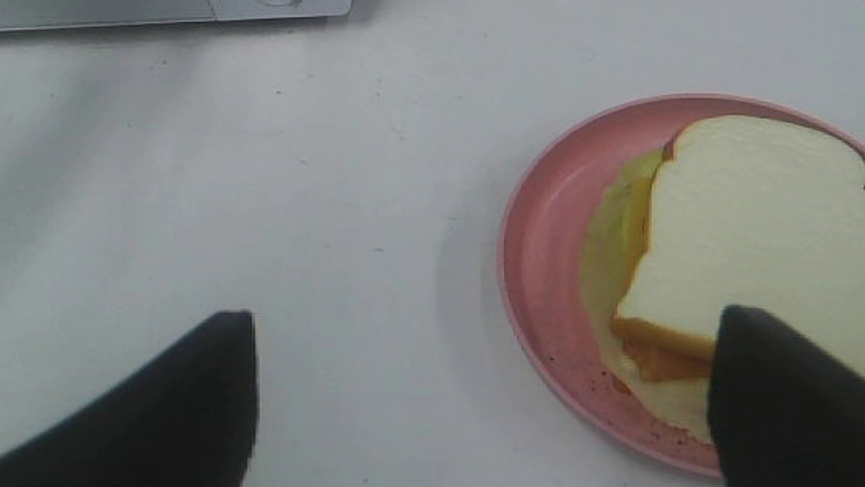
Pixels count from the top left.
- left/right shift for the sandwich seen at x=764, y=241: Right by 130 mm.
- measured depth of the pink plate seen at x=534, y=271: 399 mm.
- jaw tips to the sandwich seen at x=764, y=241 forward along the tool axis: 209 mm.
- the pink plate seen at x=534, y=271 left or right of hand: Right.
